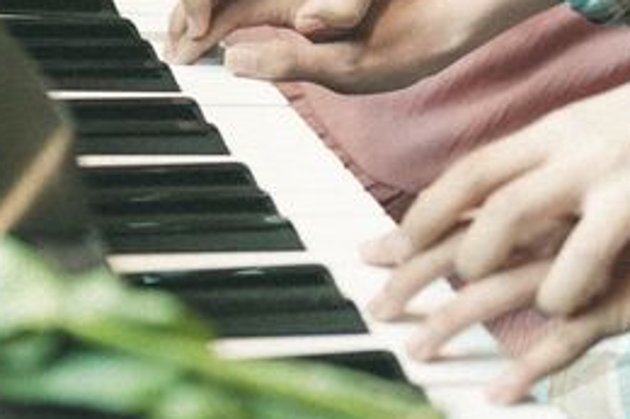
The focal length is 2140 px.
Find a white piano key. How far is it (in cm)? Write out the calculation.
Position in the image: (207, 260)
Edge pixels: (110, 265), (316, 257)
Size in the image = sqrt((316 - 110)**2 + (265 - 257)**2) = 206 px
Actual size ~ 7.9 cm
Depth = focal length * actual size / size in the image = 2140 * 7.9 / 206 = 82.1 cm
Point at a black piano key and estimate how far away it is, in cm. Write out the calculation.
Position in the image: (262, 301)
Edge pixels: (129, 277), (359, 313)
Size in the image = sqrt((359 - 129)**2 + (313 - 277)**2) = 233 px
Actual size ~ 8.8 cm
Depth = focal length * actual size / size in the image = 2140 * 8.8 / 233 = 80.8 cm
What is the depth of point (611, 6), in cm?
94.7
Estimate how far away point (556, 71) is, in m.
1.151
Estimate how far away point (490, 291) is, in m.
0.763
